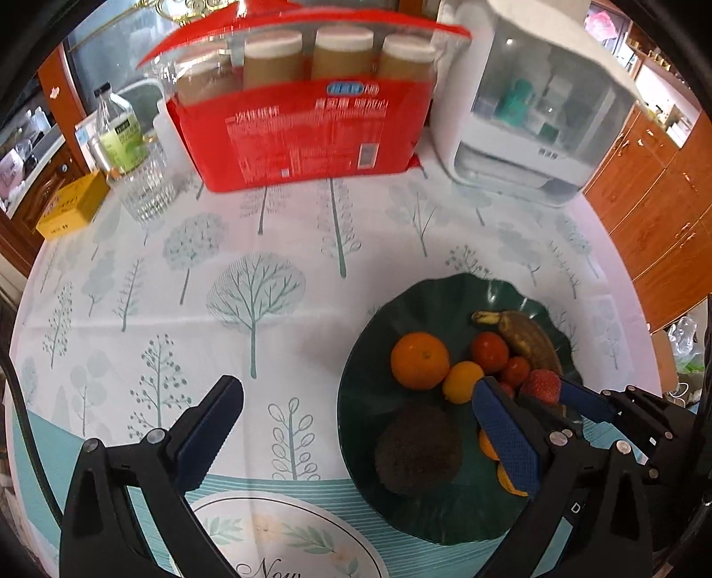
<question>Compare the depth of the plate seen at (365, 400) and the tree-print tablecloth seen at (249, 285). Which is farther?
1: the tree-print tablecloth
2: the plate</question>
<answer>1: the tree-print tablecloth</answer>
<question>Compare the depth of pixel (125, 338) and pixel (438, 196). Which is farther?
1: pixel (438, 196)
2: pixel (125, 338)</question>
<answer>1: pixel (438, 196)</answer>
<question>Compare the depth of pixel (442, 145) and pixel (455, 86). Which is farther?
1: pixel (442, 145)
2: pixel (455, 86)</question>
<answer>1: pixel (442, 145)</answer>
<question>distance from camera to the white appliance seen at (534, 111)?
1: 22.2 cm
2: 33.2 cm</question>
<answer>1: 22.2 cm</answer>
